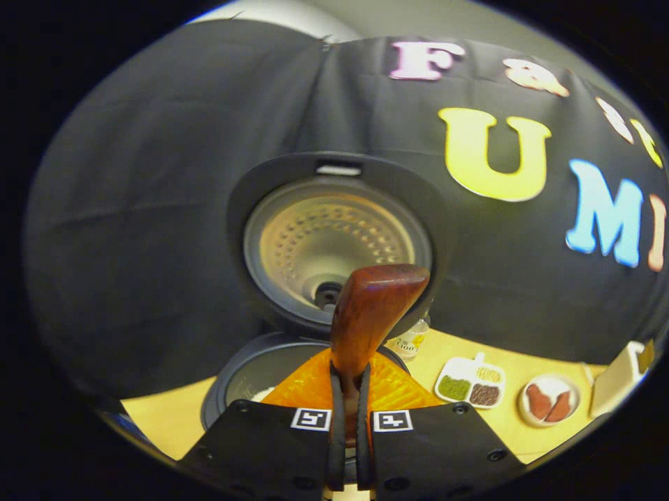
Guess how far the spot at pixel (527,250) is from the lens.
0.451 metres
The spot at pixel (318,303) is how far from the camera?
0.246 metres
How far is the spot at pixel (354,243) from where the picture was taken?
0.211 metres
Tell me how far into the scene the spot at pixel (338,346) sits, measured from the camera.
0.095 metres
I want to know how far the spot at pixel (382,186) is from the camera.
0.164 metres
